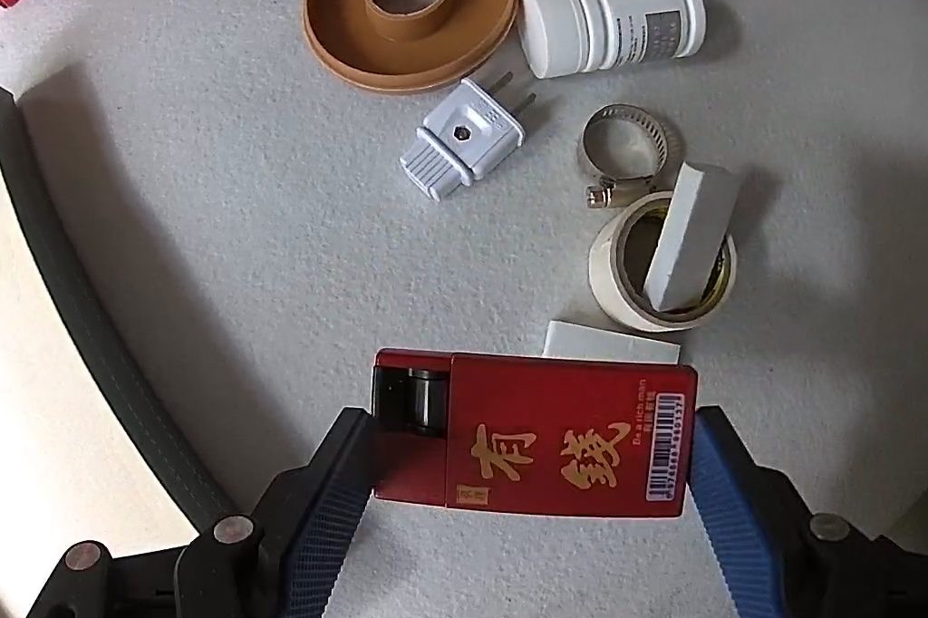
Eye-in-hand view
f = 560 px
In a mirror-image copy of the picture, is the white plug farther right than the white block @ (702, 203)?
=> yes
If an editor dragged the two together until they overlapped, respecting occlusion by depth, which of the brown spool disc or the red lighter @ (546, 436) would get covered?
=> the brown spool disc
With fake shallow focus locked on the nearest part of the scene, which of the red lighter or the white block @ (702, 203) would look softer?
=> the white block
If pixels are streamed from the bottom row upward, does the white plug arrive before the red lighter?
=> no
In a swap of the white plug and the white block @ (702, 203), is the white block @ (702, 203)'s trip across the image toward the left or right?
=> left
